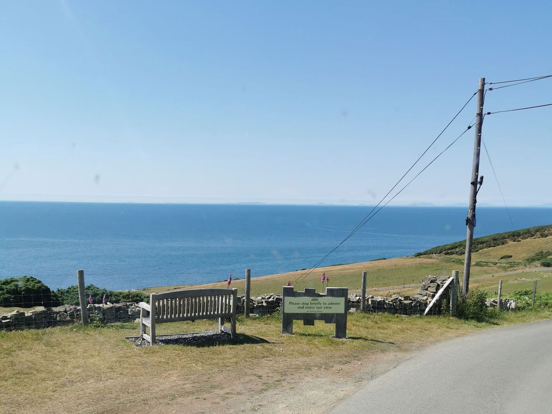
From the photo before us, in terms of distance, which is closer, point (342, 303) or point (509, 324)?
point (342, 303)

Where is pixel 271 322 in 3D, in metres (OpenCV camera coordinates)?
(-0.11, 3.10, 12.29)

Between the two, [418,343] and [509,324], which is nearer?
[418,343]

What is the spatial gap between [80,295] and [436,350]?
8067 mm

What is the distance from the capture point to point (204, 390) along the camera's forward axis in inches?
263

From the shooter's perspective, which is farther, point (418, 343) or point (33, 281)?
point (33, 281)

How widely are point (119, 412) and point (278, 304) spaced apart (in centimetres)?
787

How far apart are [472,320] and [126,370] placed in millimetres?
10673

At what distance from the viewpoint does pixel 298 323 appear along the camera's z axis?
40.4 ft

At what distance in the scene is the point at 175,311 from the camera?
935 centimetres

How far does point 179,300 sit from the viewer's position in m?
9.38

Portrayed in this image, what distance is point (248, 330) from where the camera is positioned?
36.2 feet

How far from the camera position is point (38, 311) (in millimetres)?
10688

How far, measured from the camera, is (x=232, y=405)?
6.10 m

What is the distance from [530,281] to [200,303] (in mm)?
25953

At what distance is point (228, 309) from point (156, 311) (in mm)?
1583

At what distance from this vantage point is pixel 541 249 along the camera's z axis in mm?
49688

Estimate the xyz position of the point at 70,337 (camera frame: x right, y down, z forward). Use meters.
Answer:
(-4.33, 2.75, 9.61)

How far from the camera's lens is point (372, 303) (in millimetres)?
14547

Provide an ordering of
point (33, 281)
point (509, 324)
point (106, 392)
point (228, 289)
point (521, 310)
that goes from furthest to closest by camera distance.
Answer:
point (33, 281)
point (521, 310)
point (509, 324)
point (228, 289)
point (106, 392)

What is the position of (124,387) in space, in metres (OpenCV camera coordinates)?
(-2.21, 2.64, 6.66)

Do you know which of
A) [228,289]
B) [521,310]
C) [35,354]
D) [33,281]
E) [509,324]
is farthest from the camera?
[33,281]

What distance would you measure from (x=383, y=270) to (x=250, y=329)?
35858mm
